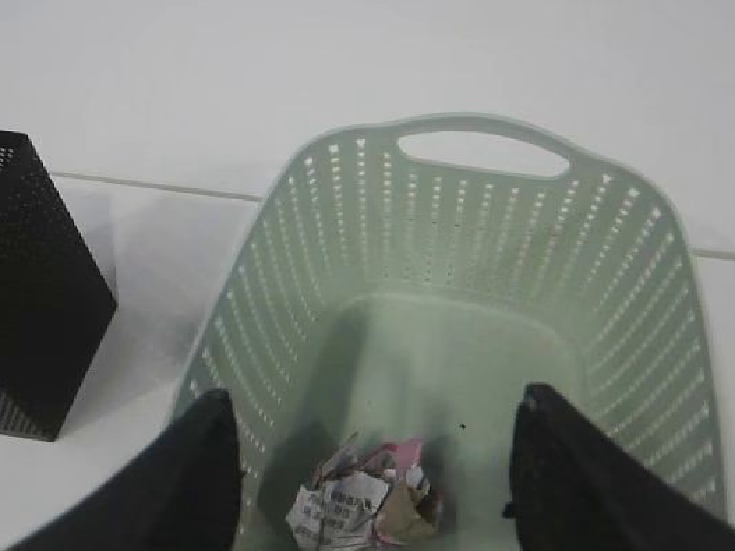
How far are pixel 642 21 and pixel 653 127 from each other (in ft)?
0.342

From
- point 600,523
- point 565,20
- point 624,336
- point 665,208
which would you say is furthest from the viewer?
point 565,20

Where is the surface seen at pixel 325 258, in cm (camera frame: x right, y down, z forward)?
(-1.9, -0.8, 30.7)

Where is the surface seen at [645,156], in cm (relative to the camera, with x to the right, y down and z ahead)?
(15.6, -6.7, 38.3)

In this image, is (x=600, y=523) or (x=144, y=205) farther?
(x=144, y=205)

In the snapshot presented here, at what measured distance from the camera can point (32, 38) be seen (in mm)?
461

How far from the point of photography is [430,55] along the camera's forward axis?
0.441 m

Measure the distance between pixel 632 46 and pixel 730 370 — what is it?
234 mm

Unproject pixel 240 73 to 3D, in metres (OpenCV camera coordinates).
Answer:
(-0.081, -0.129, 0.435)

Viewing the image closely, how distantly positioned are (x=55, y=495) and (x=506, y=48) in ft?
1.177

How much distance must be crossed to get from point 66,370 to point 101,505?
0.232 meters

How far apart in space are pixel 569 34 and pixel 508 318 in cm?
23.3

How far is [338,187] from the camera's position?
28.7 cm

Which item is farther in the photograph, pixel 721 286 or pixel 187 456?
pixel 721 286

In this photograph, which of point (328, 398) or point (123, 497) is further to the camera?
point (328, 398)

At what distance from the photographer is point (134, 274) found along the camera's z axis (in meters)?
0.343

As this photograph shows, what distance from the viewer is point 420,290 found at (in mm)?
326

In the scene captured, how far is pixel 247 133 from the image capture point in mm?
402

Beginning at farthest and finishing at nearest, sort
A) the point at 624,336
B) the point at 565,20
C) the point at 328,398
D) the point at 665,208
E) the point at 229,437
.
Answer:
the point at 565,20 → the point at 328,398 → the point at 624,336 → the point at 665,208 → the point at 229,437

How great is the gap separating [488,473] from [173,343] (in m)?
0.152

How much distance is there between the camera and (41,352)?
0.890 feet

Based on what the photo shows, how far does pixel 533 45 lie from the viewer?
444 mm

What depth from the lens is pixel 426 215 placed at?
0.300 meters
